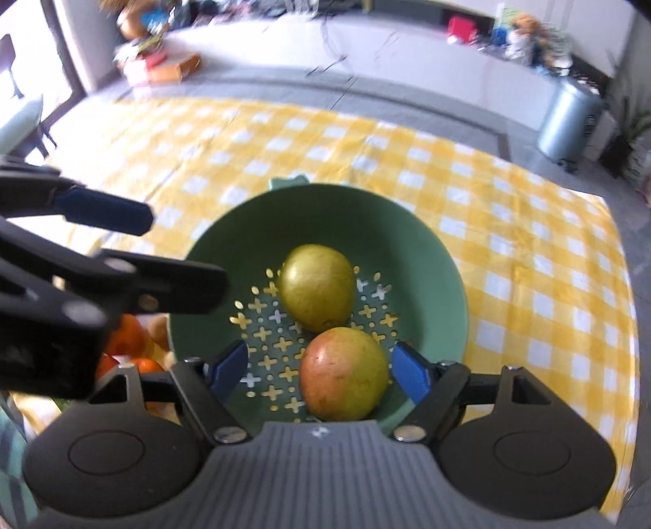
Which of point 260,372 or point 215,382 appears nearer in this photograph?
point 215,382

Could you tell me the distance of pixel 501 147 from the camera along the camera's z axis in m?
1.055

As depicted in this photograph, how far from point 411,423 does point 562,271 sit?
0.346 meters

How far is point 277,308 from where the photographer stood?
0.265 m

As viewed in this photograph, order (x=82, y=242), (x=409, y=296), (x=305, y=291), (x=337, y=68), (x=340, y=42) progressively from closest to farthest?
1. (x=305, y=291)
2. (x=409, y=296)
3. (x=82, y=242)
4. (x=340, y=42)
5. (x=337, y=68)

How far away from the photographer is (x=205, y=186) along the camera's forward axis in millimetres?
352

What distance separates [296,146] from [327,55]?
134.6 centimetres

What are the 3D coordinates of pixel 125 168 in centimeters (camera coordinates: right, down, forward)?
(-30.9, -16.8, 39.0)

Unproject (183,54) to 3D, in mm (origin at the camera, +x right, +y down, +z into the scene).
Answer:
(-925, -1479, 1502)

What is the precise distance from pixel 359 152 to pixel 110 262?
359 mm

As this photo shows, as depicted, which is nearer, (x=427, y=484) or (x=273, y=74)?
(x=427, y=484)

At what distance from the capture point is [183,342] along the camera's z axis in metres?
0.185

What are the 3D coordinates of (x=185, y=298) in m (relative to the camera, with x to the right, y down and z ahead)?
(-0.045, 0.008, 0.093)

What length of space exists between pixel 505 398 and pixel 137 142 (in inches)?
22.79

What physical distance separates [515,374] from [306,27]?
1.724m

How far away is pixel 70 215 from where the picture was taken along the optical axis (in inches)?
4.06

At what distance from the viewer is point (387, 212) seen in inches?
8.78

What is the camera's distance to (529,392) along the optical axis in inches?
2.64

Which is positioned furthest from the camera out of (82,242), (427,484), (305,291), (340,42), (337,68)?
(337,68)

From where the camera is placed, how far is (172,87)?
1.455m

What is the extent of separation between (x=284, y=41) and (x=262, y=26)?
0.533ft

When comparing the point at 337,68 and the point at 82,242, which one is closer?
the point at 82,242

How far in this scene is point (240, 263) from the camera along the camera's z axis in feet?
0.792
